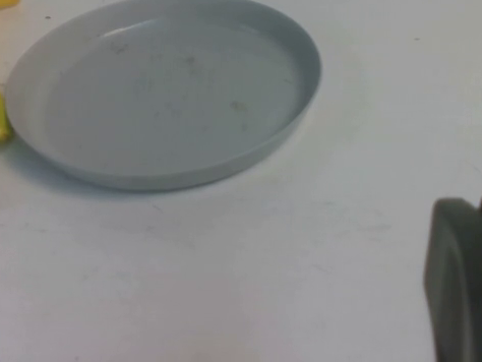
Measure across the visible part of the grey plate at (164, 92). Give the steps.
Physical span ≈ 19.3 cm
Edges: (8, 115), (321, 68)
Span in the image = √((321 − 8)² + (115 − 68)²) = 317 px
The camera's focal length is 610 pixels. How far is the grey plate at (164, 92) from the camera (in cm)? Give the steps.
Distance from the camera = focal length × physical span ÷ span in the image = 610 × 19.3 ÷ 317 = 37.1 cm
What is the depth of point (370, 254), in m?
0.298
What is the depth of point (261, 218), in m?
0.317
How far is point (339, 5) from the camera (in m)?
0.481
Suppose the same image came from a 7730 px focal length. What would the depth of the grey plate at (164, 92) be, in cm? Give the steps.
Distance from the camera = focal length × physical span ÷ span in the image = 7730 × 19.3 ÷ 317 = 470.6 cm
